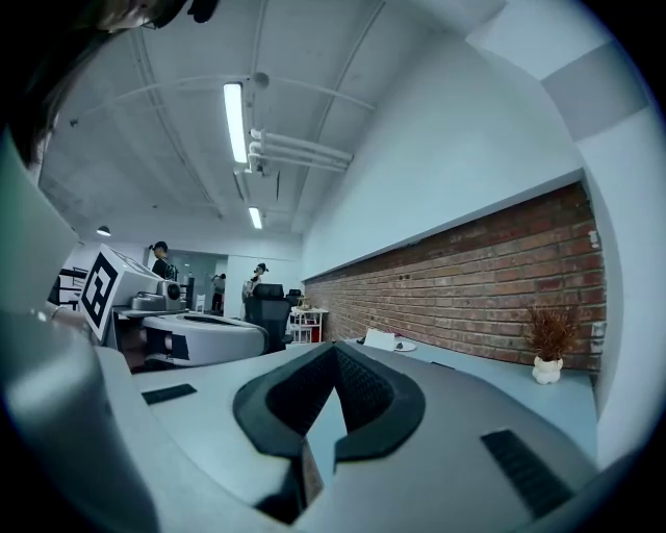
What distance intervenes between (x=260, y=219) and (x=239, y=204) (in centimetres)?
82.7

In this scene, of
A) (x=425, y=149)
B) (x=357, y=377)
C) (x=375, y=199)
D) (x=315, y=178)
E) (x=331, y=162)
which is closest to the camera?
(x=357, y=377)

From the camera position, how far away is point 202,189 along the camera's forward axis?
3.024m

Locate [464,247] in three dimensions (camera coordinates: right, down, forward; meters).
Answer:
(0.683, -0.097, 0.692)

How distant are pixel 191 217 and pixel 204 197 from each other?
1.507m

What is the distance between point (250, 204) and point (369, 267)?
296.8 centimetres

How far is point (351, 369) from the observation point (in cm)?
8.0

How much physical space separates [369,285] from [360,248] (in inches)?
15.19

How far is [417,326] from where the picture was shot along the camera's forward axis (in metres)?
0.938

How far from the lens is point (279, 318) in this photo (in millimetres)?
1547

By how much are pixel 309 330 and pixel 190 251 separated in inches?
188.02

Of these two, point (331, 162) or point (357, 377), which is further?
point (331, 162)

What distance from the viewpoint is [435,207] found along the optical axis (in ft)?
2.422

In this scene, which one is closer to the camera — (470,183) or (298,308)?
(470,183)

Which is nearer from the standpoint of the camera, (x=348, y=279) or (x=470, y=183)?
(x=470, y=183)

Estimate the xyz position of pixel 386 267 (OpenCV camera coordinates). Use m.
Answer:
(0.442, 0.013, 1.323)

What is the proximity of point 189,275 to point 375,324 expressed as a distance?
5.929m

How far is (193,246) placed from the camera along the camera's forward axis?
4.106 m

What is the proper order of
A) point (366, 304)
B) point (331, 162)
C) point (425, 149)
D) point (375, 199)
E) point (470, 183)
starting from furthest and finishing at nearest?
1. point (331, 162)
2. point (366, 304)
3. point (375, 199)
4. point (425, 149)
5. point (470, 183)

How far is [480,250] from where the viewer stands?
610 millimetres

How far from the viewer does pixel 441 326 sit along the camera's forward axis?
0.771 metres

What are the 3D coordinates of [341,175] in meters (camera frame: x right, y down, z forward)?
(0.094, -1.373, 2.198)

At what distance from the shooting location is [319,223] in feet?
10.538
